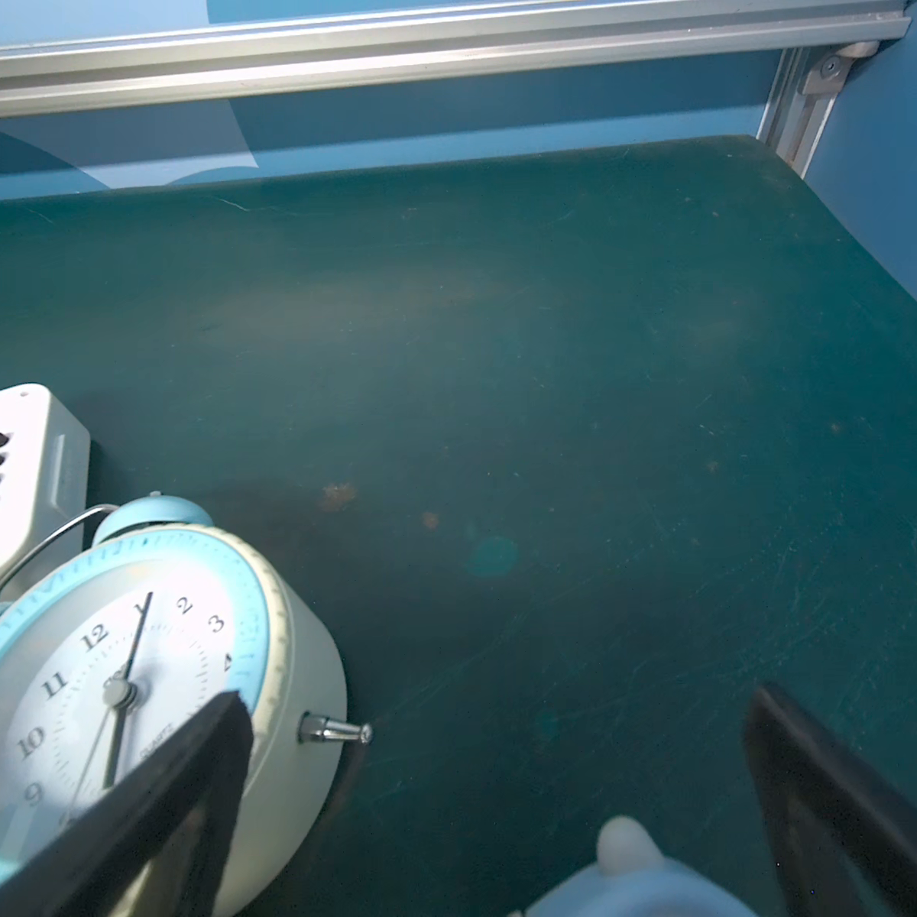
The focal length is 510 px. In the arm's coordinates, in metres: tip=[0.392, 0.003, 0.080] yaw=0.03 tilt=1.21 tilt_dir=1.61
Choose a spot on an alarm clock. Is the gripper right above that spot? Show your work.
Alarm clock: pixel (65, 679)
Going straight down, the gripper lands at: (486, 820)
Offset right in the image ≈ -0.106 m
Offset up in the image ≈ 0.020 m
Image right, in the arm's axes = (cos(yaw), sin(yaw)) = (cos(0.03), sin(0.03)) = (1.000, 0.030)
Image up, in the arm's axes = (-sin(yaw), cos(yaw)) = (-0.030, 1.000)
Move = offset right * image right + offset up * image up = -0.106 * (1.000, 0.030) + 0.020 * (-0.030, 1.000) = (-0.107, 0.017) m
Goal = tip + move = (0.392, 0.003) + (-0.107, 0.017) = (0.285, 0.020) m
Length of the move = sqrt((-0.107)^2 + 0.017^2) = 0.108 m
Lined up (within 0.02 m)? 0.108 >= 0.02, so no
